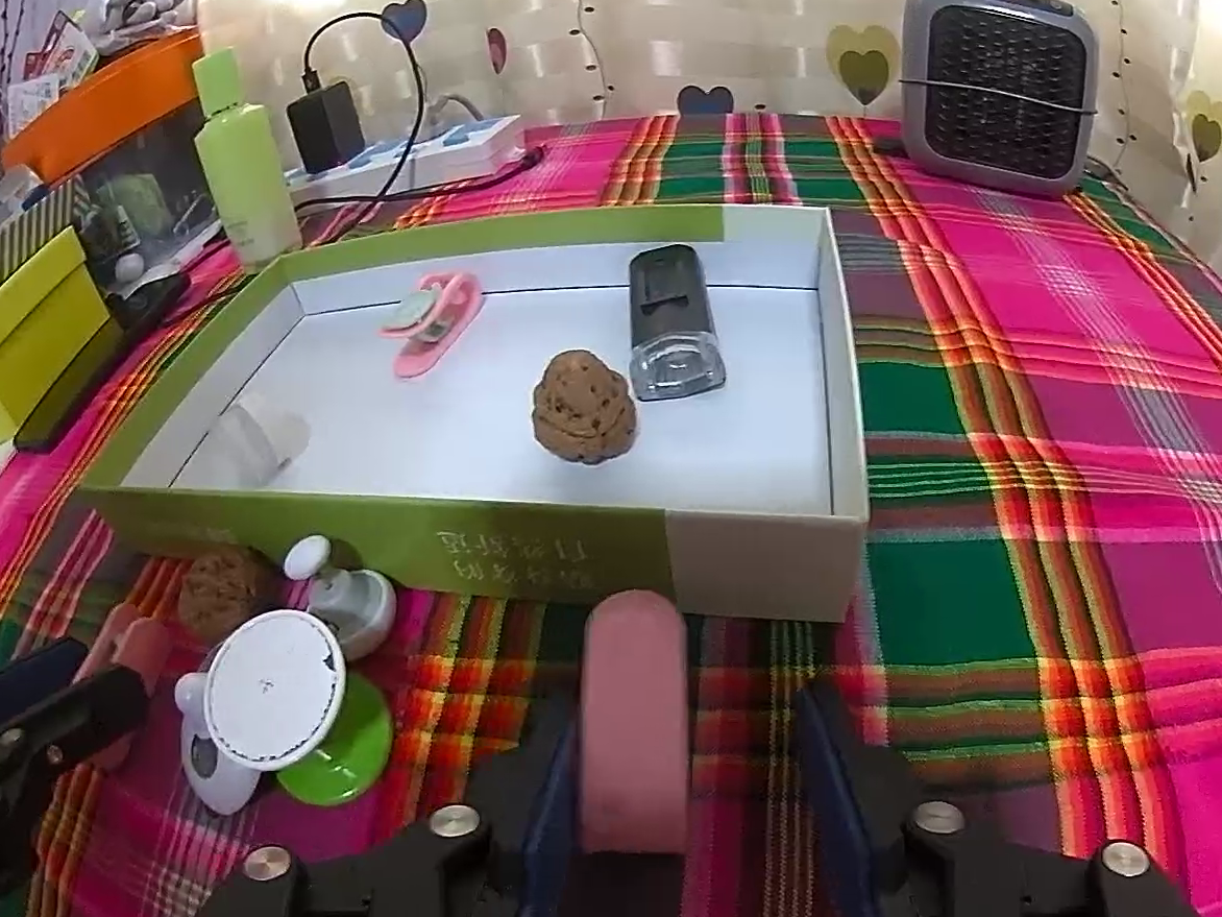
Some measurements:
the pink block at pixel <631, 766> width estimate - 0.018 metres
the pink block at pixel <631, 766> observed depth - 0.099 metres
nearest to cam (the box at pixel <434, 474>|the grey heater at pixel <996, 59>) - the box
